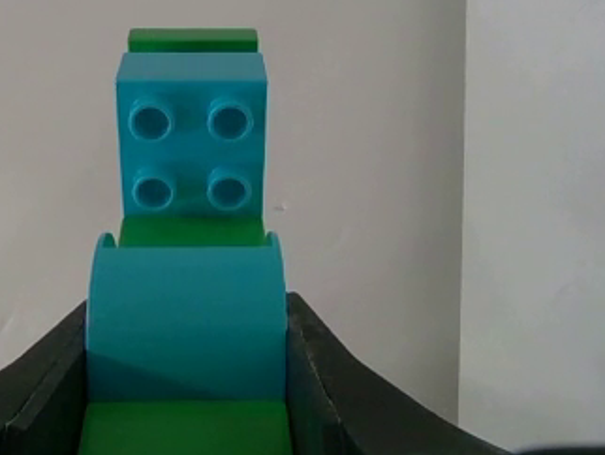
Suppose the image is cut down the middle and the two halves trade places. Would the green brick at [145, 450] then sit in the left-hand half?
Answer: no
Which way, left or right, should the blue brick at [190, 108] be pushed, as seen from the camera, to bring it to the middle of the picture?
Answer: right
